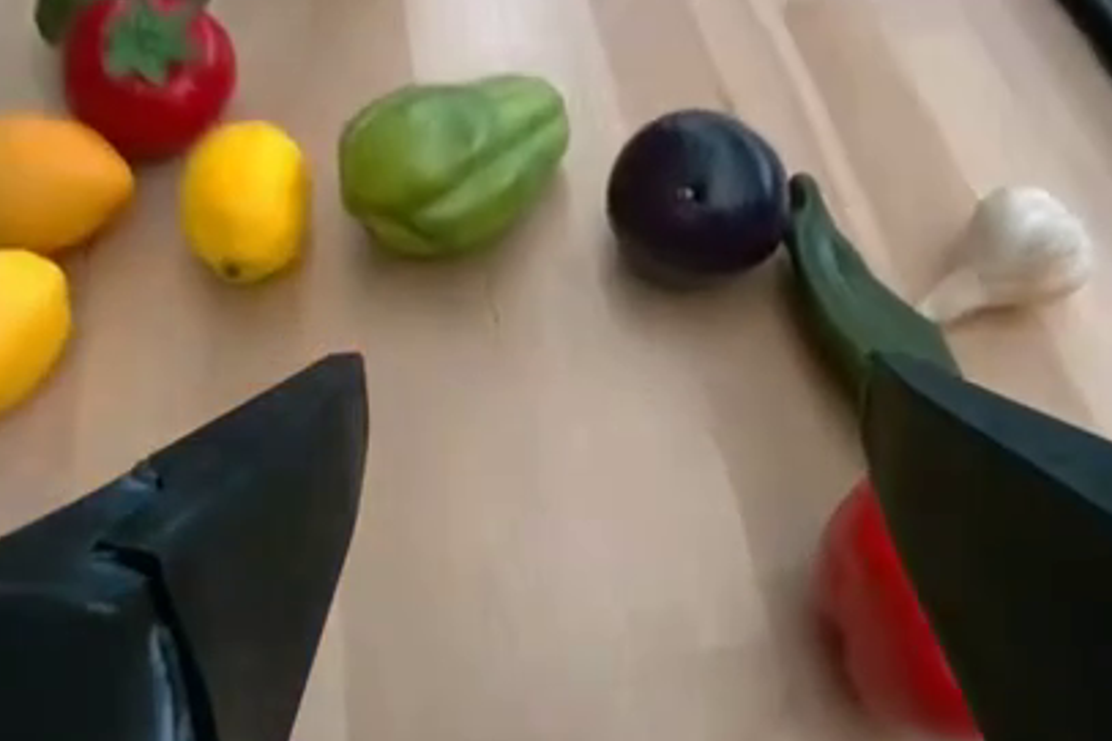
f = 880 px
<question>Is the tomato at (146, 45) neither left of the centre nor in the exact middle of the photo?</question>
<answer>No.</answer>
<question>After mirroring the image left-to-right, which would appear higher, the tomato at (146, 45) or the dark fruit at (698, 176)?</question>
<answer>The tomato.</answer>
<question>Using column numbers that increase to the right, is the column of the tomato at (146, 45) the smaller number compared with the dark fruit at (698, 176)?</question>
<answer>Yes.</answer>
